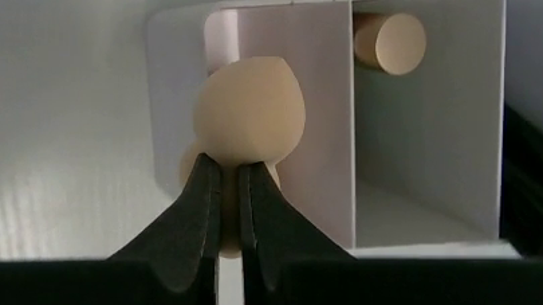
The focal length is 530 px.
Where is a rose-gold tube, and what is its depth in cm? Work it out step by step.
Pixel: (389, 42)
Opposite edges: (353, 44), (425, 44)
Size in pixels = 425 − 353 = 72 px
Real size ≈ 2.4 cm
Distance from the camera = focal length × real size / size in pixels = 530 × 2.4 / 72 = 17.7 cm
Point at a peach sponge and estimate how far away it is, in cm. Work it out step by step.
Pixel: (250, 105)
Opposite edges: (193, 127), (274, 167)
Size in pixels = √((274 − 193)² + (167 − 127)²) = 90 px
Real size ≈ 2.3 cm
Distance from the camera = focal length × real size / size in pixels = 530 × 2.3 / 90 = 13.5 cm
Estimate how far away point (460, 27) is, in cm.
20.3
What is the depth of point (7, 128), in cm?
22.2
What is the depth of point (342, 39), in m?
0.189
